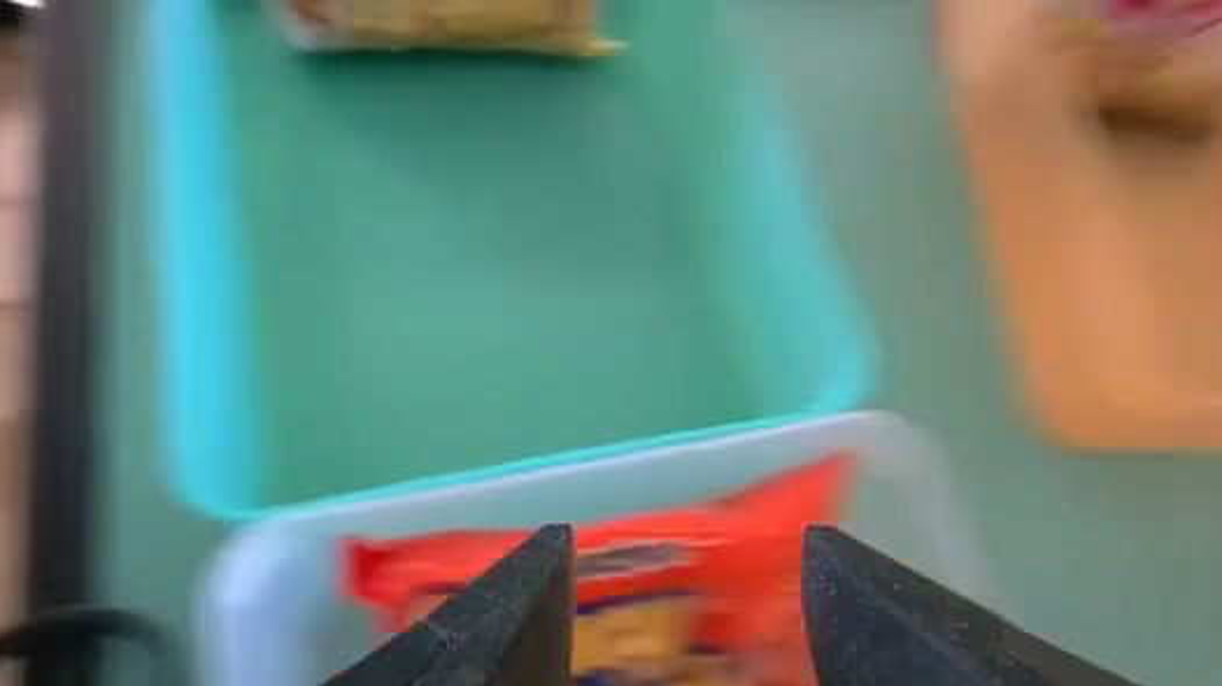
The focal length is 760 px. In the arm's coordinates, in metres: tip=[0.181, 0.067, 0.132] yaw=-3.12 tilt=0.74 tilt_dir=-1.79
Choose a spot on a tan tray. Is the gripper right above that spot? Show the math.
Tan tray: pixel (1169, 245)
Where the gripper would land: (610, 610)
Error right in the picture ≈ 0.275 m
Error up in the picture ≈ 0.179 m
Picture right, in the arm's axes = (cos(yaw), sin(yaw)) = (cos(-3.12), sin(-3.12)) = (-1.000, -0.022)
Picture up, in the arm's axes = (-sin(yaw), cos(yaw)) = (0.022, -1.000)
Move = error right * picture right + error up * picture up = 0.275 * (-1.000, -0.022) + 0.179 * (0.022, -1.000) = (-0.271, -0.185) m
Goal = tip + move = (0.181, 0.067) + (-0.271, -0.185) = (-0.090, -0.118) m
Length of the move = sqrt((-0.271)^2 + (-0.185)^2) = 0.328 m
Lined up (within 0.02 m)? 0.328 >= 0.02, so no
